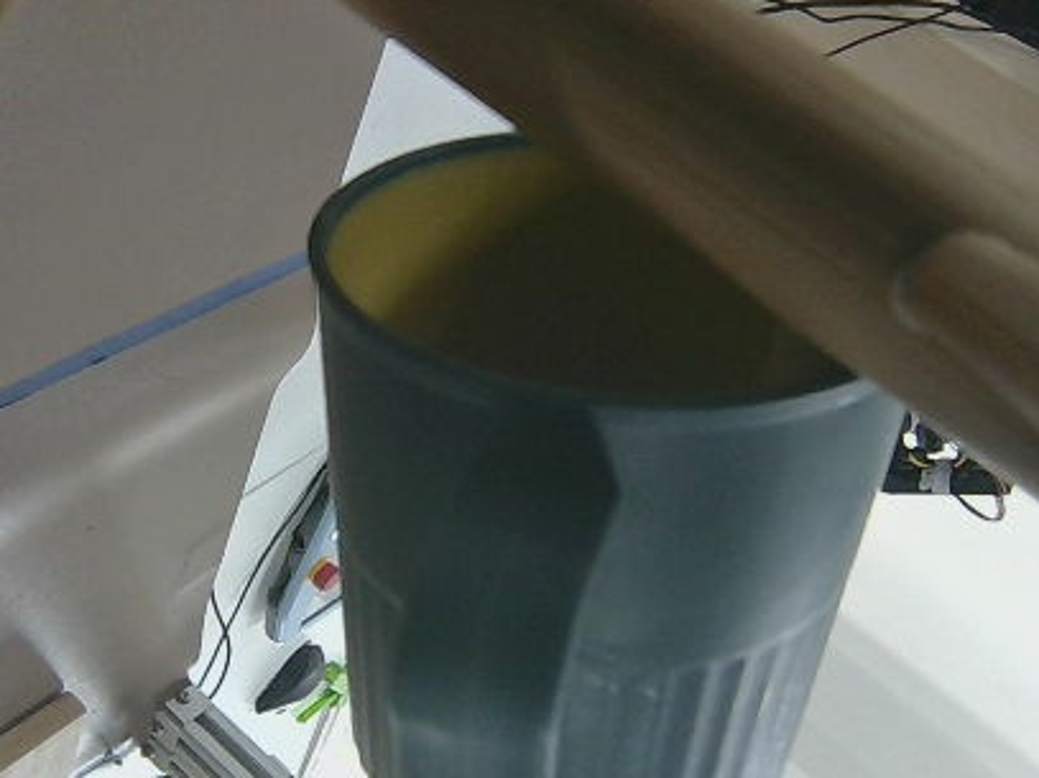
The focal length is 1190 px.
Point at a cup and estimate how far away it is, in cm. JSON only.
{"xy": [606, 478], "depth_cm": 12.9}
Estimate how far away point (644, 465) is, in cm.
12.9
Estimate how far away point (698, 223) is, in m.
0.12
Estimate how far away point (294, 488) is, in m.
1.04
